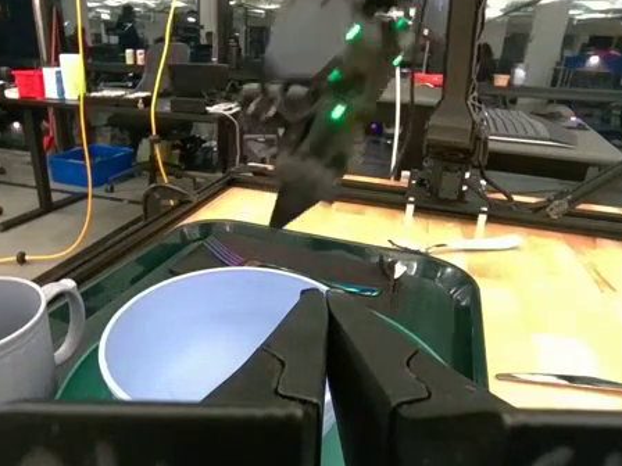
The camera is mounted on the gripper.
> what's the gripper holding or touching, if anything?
The fingers are at the right edge of the pale bowl, but it's not clear if they're gripping it.
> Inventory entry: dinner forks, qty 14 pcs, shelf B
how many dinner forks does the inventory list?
14 pcs
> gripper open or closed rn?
Closed, or nearly so
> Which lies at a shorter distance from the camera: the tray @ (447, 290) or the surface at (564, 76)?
The tray @ (447, 290).
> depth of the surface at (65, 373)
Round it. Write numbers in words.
Thirty-two centimetres.
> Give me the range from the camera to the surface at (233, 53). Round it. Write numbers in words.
Three hundred twenty-one centimetres.
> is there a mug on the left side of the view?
Yes, a light grey mug is partly in view on the left.
